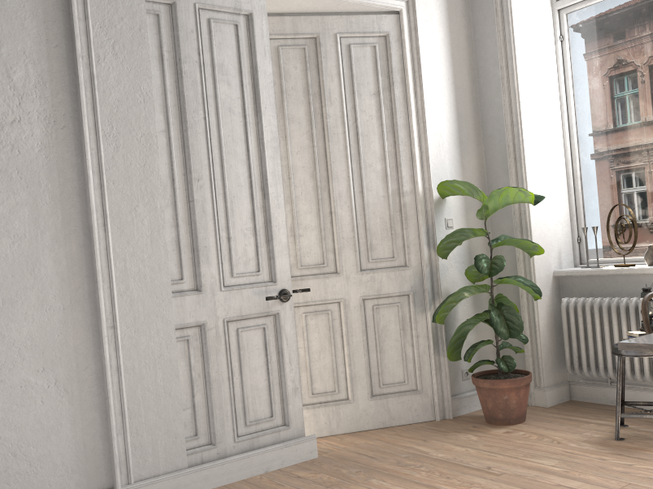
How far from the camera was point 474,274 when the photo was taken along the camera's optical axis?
5.02 meters

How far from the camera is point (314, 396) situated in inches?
187

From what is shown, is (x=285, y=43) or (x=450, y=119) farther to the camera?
(x=450, y=119)

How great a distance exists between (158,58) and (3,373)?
71.5 inches

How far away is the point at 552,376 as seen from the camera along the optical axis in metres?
5.13

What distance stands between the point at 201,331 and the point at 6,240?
1.13m

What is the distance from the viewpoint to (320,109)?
4838mm

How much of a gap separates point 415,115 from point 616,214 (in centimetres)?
159

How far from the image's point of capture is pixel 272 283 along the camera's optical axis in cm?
424

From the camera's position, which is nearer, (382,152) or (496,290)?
(382,152)

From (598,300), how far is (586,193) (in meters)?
0.88

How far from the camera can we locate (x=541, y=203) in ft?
17.0

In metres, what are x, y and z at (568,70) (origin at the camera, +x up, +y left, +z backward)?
(1.27, -1.77, -5.33)

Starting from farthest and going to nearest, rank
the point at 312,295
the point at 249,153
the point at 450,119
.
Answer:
the point at 450,119 > the point at 312,295 > the point at 249,153

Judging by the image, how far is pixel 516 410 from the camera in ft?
15.2

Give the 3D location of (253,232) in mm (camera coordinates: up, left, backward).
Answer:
(69, 428, -4205)

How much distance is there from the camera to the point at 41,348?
3.41m

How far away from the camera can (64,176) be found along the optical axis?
3.53 metres

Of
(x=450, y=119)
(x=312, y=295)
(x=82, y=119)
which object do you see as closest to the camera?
(x=82, y=119)

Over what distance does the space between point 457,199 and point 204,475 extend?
2607 millimetres

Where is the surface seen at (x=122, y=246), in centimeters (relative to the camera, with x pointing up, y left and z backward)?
(-1, 105, -368)

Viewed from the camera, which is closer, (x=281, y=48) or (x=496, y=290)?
(x=281, y=48)

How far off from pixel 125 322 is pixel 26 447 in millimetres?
747
